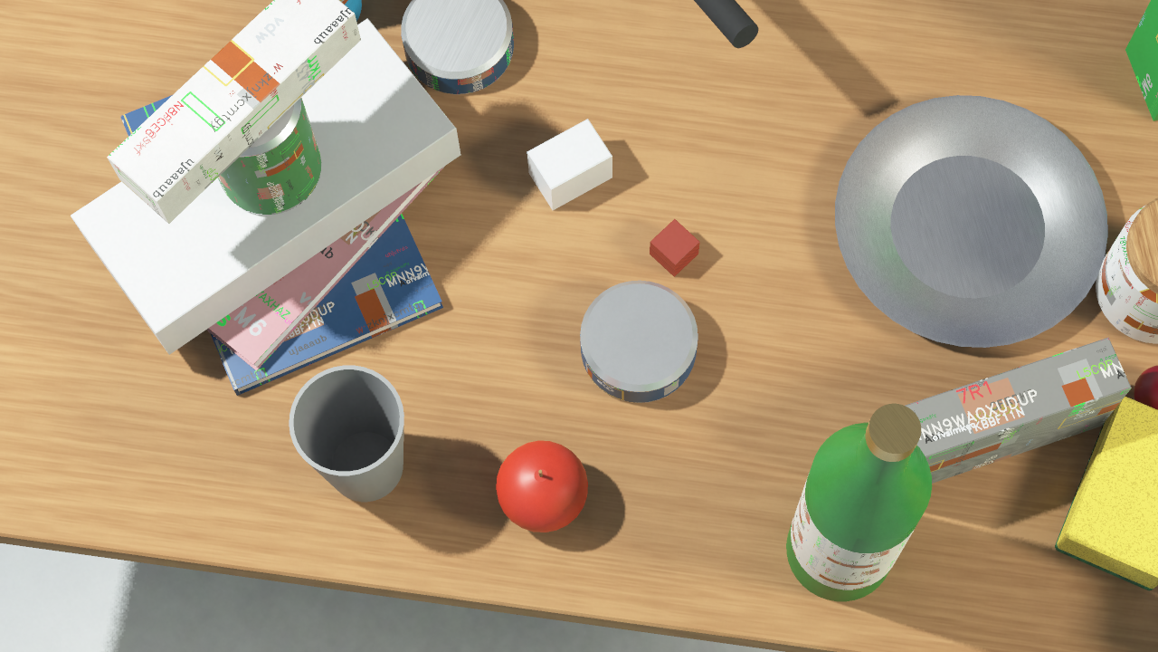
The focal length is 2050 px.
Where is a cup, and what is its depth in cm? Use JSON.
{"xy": [351, 430], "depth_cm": 147.6}
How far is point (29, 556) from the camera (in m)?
2.203
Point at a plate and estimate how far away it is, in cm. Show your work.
Location: (971, 221)
Endpoints: (842, 174), (1099, 268)
Size in the image = sqrt((1099 - 842)^2 + (268 - 174)^2) = 274 px
Physical size ≈ 20.0 cm
Depth = focal length * physical size / size in the image = 2050 * 20.0 / 274 = 149.6 cm
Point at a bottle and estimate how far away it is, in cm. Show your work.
Location: (859, 505)
Endpoints: (806, 480), (917, 521)
Size in the image = sqrt((917 - 806)^2 + (521 - 480)^2) = 118 px
Physical size ≈ 7.3 cm
Depth = focal length * physical size / size in the image = 2050 * 7.3 / 118 = 126.8 cm
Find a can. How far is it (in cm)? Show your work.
Location: (639, 341)
Endpoints: (639, 281), (639, 402)
Size in the image = 402 - 281 = 121 px
Physical size ≈ 8.9 cm
Depth = focal length * physical size / size in the image = 2050 * 8.9 / 121 = 150.8 cm
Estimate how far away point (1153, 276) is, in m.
1.412
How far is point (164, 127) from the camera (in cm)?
132.1
